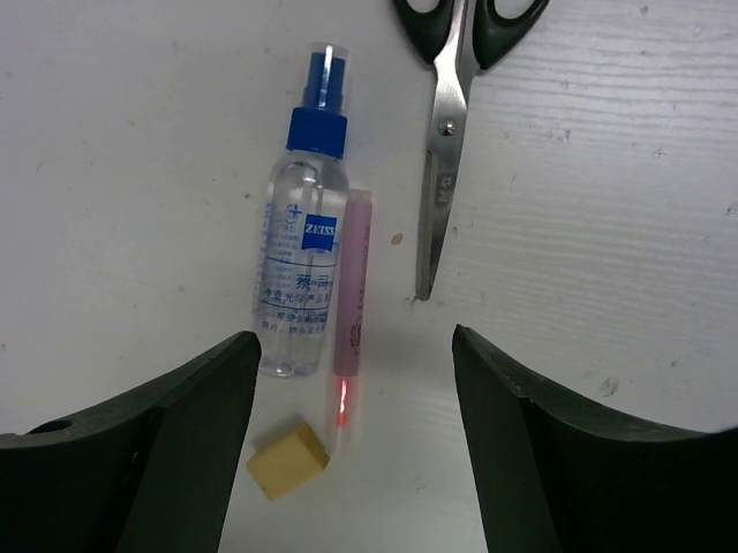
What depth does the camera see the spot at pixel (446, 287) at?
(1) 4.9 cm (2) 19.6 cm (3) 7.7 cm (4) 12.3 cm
2
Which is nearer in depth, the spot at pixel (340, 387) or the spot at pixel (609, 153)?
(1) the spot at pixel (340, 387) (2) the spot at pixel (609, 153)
2
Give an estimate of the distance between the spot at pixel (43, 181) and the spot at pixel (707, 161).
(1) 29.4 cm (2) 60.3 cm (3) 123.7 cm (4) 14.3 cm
1
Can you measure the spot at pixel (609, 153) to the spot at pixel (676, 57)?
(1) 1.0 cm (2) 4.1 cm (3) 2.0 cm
2
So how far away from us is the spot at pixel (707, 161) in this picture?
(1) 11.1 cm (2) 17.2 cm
2
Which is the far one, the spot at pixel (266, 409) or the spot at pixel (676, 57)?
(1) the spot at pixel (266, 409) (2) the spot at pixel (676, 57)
1
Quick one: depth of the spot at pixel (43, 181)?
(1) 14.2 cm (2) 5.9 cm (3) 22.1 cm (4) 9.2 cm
3
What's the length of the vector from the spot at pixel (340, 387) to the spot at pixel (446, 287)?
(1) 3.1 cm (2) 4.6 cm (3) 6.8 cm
3
